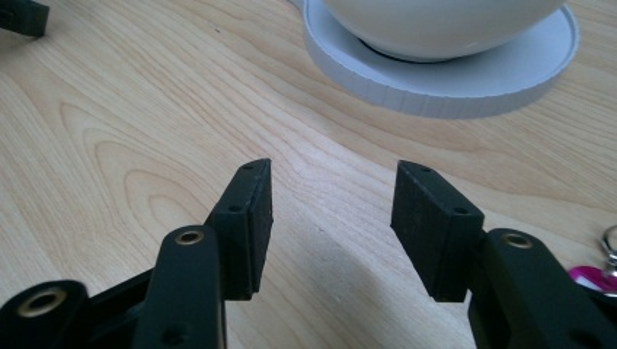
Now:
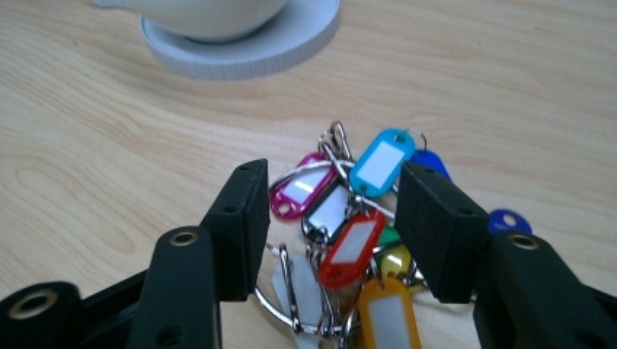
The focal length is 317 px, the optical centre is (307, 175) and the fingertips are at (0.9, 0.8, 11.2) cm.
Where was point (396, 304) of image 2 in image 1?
out of view
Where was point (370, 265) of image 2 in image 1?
out of view
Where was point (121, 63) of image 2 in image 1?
[275, 65]
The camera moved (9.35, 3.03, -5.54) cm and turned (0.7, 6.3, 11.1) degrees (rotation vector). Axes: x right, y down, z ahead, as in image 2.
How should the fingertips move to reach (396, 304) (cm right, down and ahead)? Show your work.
Same point in image 1: out of view, so can't triangulate
Depth by eye ≈ 12.9 cm
Right of the camera = (x − centre x) × depth ÷ focal length = (396 − 307) × 12.9 ÷ 317 = 3.6 cm
Down from the camera = (y − centre y) × depth ÷ focal length = (304 − 175) × 12.9 ÷ 317 = 5.2 cm
Offset = (right, down, depth) − fingertips = (3.6, 5.2, 12.9) − (0.9, 0.8, 11.2) = (2.7, 4.4, 1.7) cm
Between the fingers? no
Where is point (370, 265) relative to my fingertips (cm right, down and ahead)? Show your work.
Same point in image 1: out of view, so can't triangulate
Depth by eye ≈ 14.0 cm
Right of the camera = (x − centre x) × depth ÷ focal length = (370 − 307) × 14.0 ÷ 317 = 2.8 cm
Down from the camera = (y − centre y) × depth ÷ focal length = (265 − 175) × 14.0 ÷ 317 = 4.0 cm
Offset = (right, down, depth) − fingertips = (2.8, 4.0, 14.0) − (0.9, 0.8, 11.2) = (1.9, 3.2, 2.8) cm
Between the fingers? no
